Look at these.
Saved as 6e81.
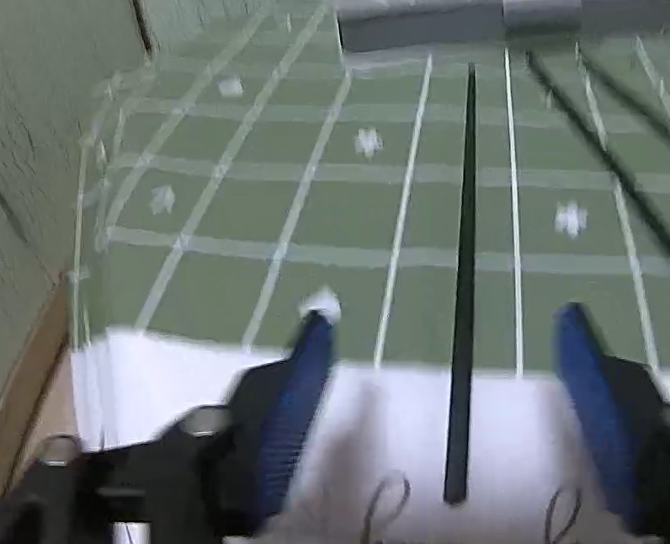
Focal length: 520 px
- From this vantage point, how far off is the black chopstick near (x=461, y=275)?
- About 19.3 cm.
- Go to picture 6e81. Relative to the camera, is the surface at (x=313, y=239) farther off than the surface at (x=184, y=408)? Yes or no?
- Yes.
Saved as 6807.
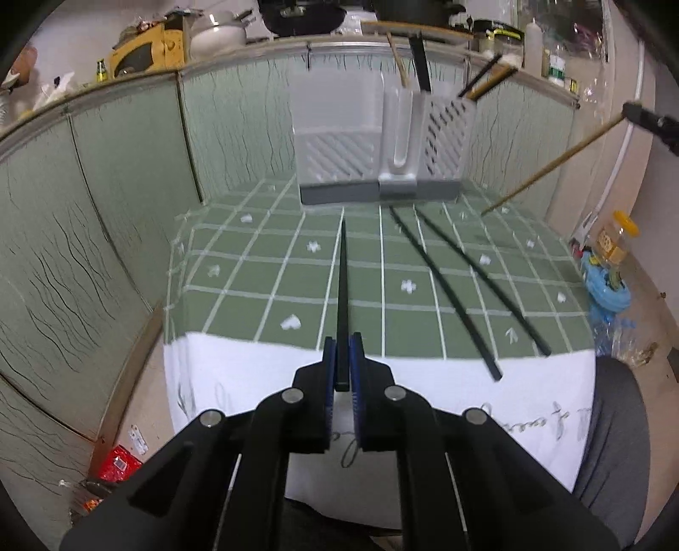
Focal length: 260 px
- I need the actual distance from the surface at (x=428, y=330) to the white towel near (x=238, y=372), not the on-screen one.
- About 14.9 cm.
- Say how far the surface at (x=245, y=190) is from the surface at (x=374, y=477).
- About 40.3 cm.
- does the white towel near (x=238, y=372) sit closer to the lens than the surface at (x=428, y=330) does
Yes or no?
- Yes.
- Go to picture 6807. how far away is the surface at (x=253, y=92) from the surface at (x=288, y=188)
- About 50.2 cm.
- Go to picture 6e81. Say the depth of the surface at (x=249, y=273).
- About 21.1 cm.
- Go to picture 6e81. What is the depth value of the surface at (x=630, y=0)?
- About 26.4 cm.
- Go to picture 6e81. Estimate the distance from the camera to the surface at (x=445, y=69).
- About 29.0 cm.
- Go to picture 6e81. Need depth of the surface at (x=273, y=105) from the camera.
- About 28.8 cm.
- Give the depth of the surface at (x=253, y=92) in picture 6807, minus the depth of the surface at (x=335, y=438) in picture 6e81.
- 43.4 cm.
